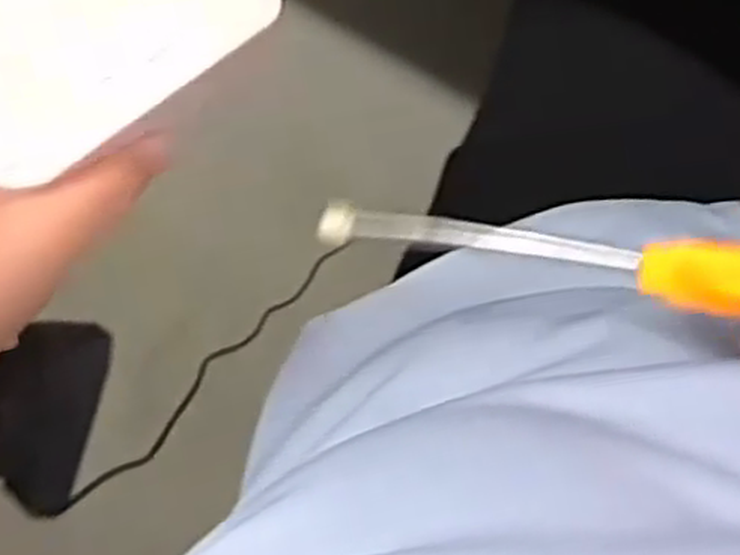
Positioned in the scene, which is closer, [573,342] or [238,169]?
[573,342]

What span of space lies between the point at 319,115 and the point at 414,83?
0.114 m

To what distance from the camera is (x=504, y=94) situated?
554 mm

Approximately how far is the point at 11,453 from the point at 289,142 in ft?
2.432

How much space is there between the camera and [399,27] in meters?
1.082

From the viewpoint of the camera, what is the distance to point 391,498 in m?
0.278

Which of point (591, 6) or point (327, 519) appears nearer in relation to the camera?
point (327, 519)

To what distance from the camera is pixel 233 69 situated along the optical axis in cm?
105.9

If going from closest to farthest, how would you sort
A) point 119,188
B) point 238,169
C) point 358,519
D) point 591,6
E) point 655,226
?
point 358,519, point 119,188, point 655,226, point 591,6, point 238,169

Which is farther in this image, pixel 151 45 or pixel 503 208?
pixel 503 208

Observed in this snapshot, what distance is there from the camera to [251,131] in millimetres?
1075

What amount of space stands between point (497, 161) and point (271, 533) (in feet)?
1.061

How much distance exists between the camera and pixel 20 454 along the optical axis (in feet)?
1.274

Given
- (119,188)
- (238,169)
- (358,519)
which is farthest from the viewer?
(238,169)

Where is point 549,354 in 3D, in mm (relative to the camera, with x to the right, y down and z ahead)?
(64, 27, 341)

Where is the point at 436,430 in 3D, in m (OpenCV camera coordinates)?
(0.021, 0.046, 0.294)

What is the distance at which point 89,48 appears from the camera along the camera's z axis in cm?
37.0

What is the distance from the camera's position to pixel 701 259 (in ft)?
0.850

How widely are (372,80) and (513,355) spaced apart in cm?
79.9

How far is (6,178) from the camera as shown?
1.148ft

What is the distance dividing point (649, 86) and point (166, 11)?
274mm

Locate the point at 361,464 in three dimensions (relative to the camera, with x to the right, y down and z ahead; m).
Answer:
(-0.001, 0.054, 0.291)

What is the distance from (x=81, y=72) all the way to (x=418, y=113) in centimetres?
77.4
